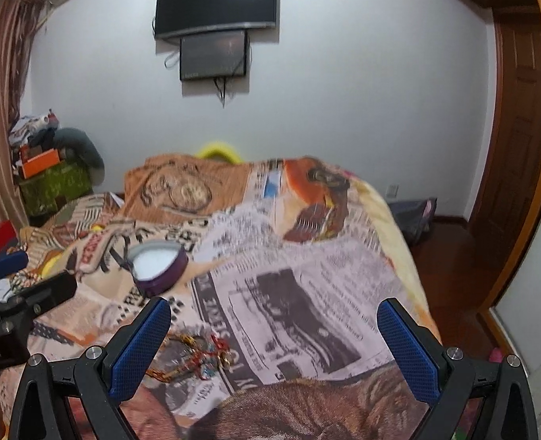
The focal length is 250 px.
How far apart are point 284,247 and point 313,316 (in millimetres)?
149

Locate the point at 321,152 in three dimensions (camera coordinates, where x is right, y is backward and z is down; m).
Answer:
(0.326, -1.505, -0.430)

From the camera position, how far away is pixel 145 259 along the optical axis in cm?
35.5

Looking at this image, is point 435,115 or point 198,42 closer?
point 198,42

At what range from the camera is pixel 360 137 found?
1447mm

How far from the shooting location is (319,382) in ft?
0.59

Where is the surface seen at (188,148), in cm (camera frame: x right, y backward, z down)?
(-52.6, -147.5, -46.7)

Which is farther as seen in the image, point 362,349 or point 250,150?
point 250,150

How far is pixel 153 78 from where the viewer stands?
1243mm

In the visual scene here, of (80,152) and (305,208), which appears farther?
(80,152)

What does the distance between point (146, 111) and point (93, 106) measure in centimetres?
47.4

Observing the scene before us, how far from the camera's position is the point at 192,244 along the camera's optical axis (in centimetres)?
42.2

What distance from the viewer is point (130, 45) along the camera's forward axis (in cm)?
110.3

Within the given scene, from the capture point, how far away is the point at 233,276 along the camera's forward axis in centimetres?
31.4

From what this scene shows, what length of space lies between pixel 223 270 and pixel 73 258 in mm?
326

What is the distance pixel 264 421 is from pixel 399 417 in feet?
0.41

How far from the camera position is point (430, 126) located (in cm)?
137.2
